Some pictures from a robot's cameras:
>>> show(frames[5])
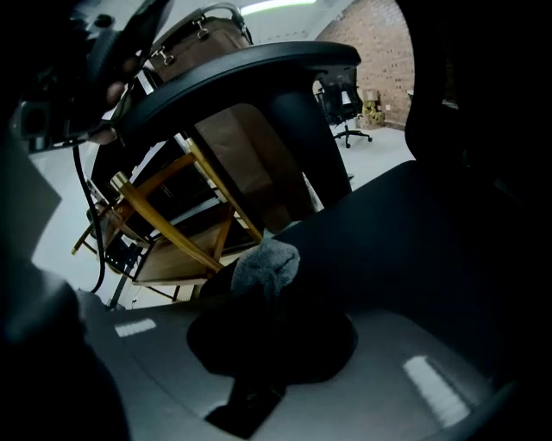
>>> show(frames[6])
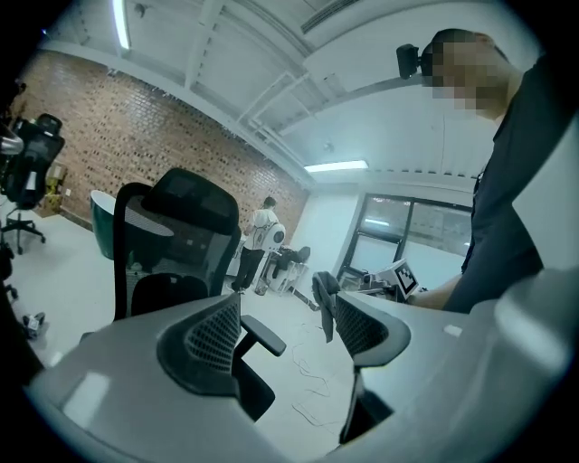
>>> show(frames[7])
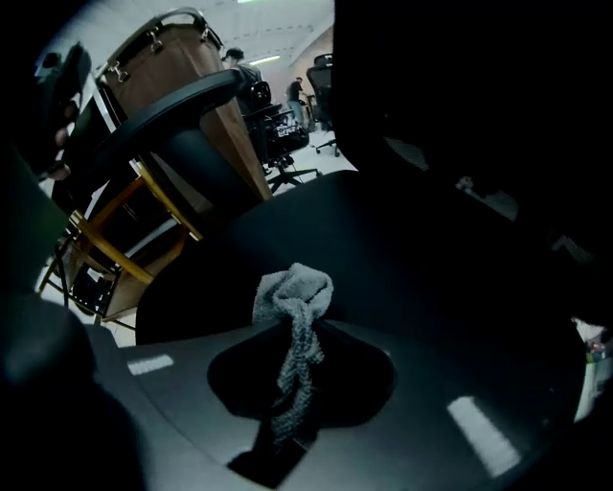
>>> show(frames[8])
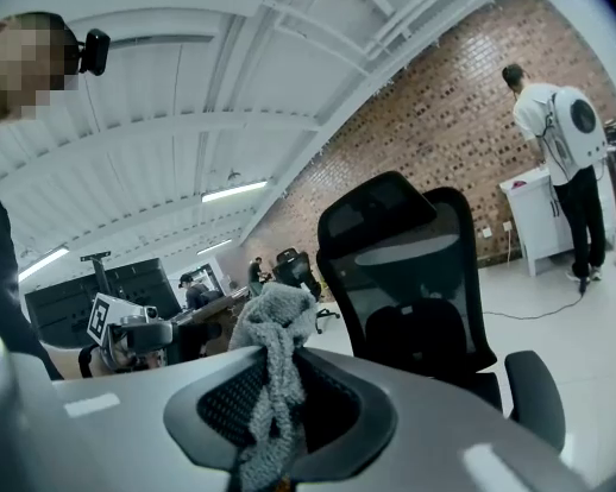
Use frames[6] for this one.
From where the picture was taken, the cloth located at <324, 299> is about 192 mm away.
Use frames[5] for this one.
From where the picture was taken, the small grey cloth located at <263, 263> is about 108 mm away.
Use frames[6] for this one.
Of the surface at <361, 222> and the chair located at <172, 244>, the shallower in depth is the chair located at <172, 244>.
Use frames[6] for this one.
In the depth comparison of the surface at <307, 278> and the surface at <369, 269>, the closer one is the surface at <369, 269>.
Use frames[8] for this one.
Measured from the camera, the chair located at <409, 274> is 487 mm away.
